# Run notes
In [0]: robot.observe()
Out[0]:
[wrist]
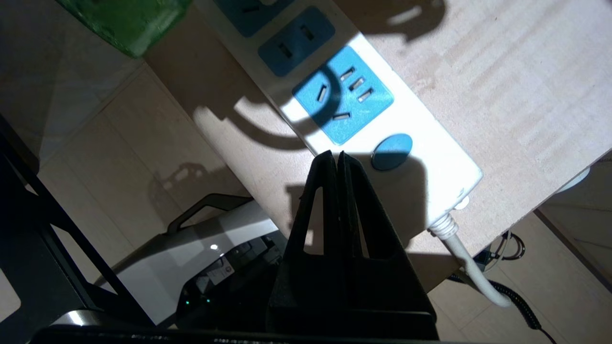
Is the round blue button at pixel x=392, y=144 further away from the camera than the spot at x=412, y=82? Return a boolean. False
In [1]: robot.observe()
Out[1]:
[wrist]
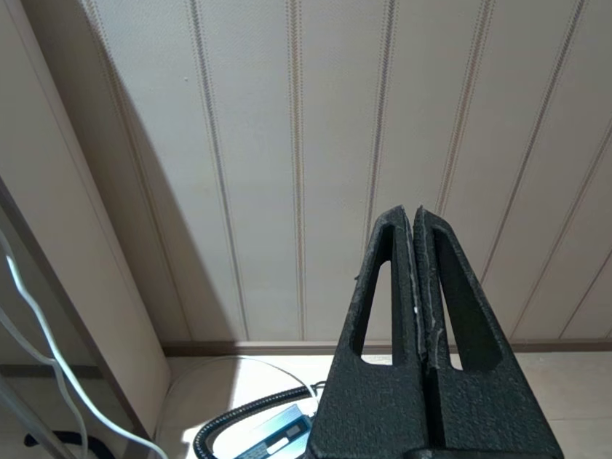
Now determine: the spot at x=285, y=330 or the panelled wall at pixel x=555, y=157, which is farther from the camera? The spot at x=285, y=330
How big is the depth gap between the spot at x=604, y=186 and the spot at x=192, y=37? 11.3 centimeters
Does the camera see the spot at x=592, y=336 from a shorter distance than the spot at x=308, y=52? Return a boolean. False
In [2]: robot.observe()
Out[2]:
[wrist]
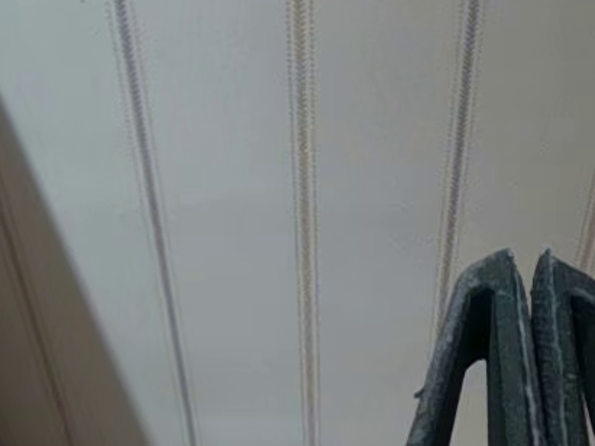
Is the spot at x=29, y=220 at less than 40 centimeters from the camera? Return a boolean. False
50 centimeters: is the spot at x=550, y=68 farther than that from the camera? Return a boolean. True
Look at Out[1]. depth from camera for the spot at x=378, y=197 88.1 centimeters
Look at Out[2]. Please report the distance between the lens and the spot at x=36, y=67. 80.8 centimeters
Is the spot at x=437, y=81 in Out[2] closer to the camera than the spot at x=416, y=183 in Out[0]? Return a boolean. False
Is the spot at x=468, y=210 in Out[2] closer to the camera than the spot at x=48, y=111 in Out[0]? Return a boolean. True
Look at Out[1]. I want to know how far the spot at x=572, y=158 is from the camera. 77.5 centimeters
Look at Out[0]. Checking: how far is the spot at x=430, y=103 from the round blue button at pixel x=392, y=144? 4.3 centimeters
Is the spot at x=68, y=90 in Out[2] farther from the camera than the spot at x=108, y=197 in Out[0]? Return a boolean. False
